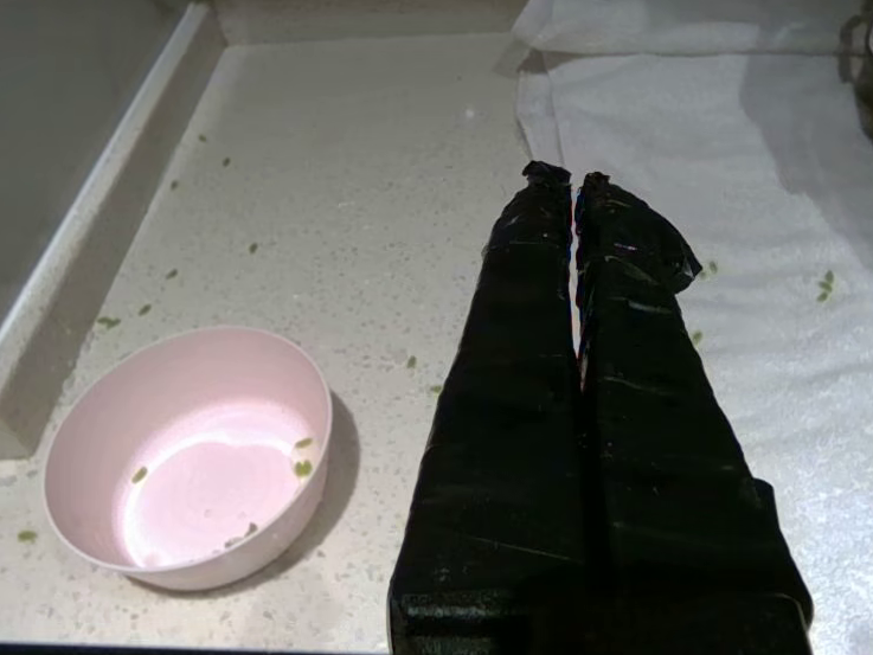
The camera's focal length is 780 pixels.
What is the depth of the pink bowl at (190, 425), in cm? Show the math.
Real span ≈ 11.7 cm
Endpoints: (170, 587), (203, 330)
Span in the image = sqrt((203 - 170)^2 + (587 - 330)^2) = 259 px
Depth = focal length * real span / span in the image = 780 * 11.7 / 259 = 35.2 cm
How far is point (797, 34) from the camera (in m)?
0.581
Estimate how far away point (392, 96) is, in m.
0.589
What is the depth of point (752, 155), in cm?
51.0
